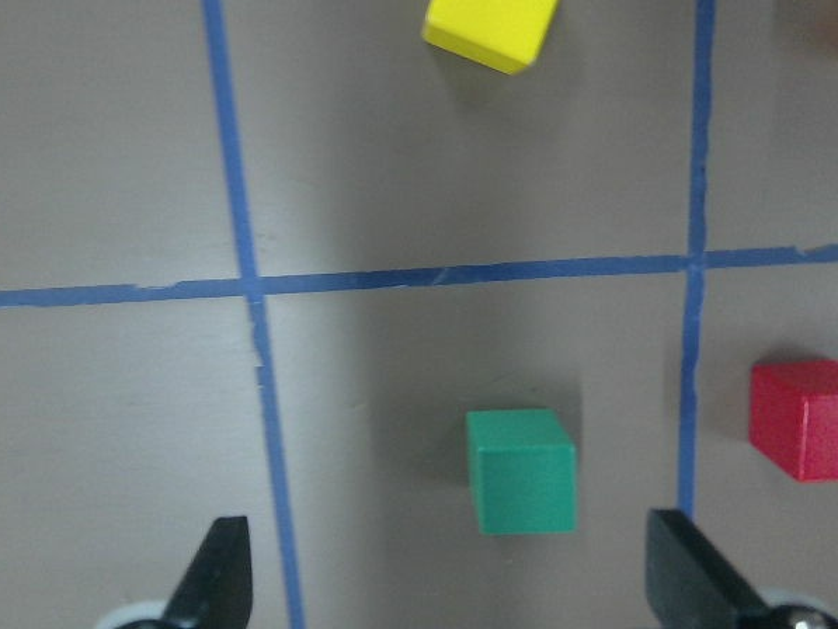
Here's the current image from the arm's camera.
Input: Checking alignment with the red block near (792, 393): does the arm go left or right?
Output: right
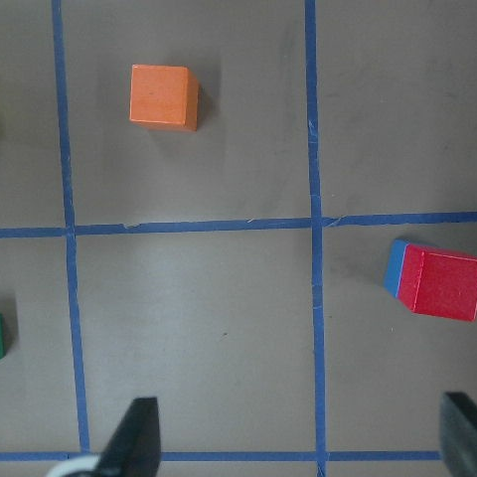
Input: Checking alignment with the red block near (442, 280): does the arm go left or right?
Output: right
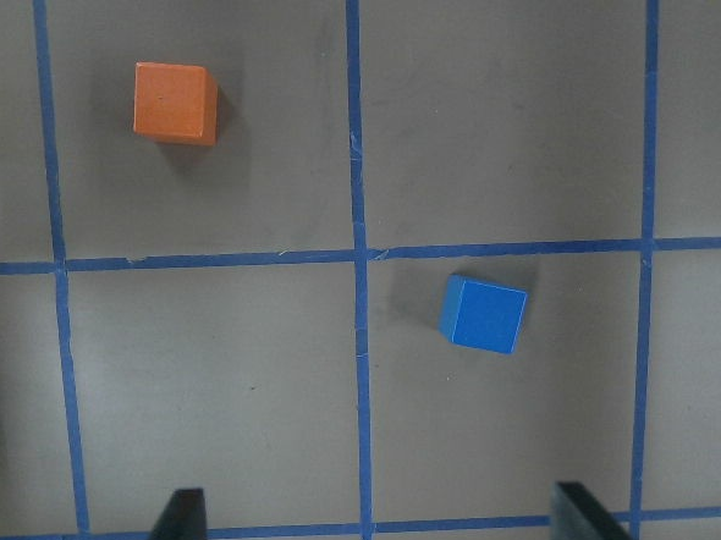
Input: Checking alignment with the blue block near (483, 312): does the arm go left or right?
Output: right
